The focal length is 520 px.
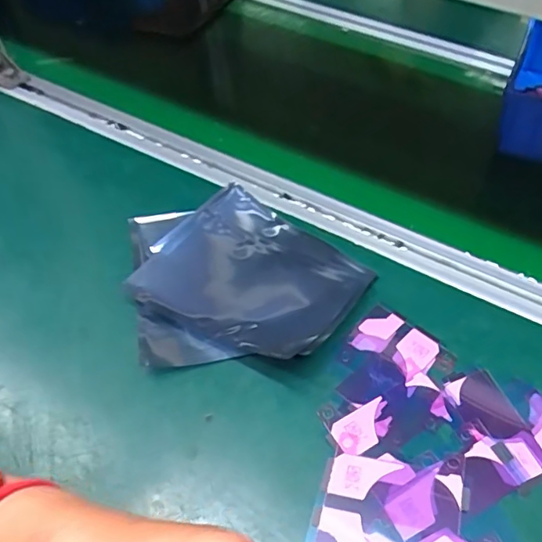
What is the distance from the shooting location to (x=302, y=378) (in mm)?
333

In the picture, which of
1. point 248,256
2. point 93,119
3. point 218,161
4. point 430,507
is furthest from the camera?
point 93,119

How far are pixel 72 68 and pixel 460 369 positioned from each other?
542mm

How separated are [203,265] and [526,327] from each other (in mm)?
240

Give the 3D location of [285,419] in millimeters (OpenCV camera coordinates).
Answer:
(10, 93, 314)

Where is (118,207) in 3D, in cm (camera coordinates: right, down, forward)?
(-11.9, -4.7, 45.1)

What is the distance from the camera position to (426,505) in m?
0.267

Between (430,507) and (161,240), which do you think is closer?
(430,507)

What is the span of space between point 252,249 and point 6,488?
0.759 ft

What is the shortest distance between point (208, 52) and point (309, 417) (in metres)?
0.611

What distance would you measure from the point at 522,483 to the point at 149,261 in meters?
0.295

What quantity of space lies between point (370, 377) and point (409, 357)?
0.031 metres

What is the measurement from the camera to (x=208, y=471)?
30.6cm

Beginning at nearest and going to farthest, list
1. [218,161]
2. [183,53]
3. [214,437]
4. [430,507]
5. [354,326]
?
1. [430,507]
2. [214,437]
3. [354,326]
4. [218,161]
5. [183,53]

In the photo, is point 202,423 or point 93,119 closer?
point 202,423

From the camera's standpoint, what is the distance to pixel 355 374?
13.08 inches

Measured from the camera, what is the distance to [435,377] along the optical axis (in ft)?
1.056

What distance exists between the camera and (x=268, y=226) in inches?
16.64

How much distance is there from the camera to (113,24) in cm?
77.2

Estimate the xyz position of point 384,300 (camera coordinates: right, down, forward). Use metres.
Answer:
(0.084, 0.022, 0.368)

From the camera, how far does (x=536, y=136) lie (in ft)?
1.541

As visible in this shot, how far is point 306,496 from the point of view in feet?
0.918

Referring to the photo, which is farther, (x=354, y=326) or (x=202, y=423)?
(x=354, y=326)
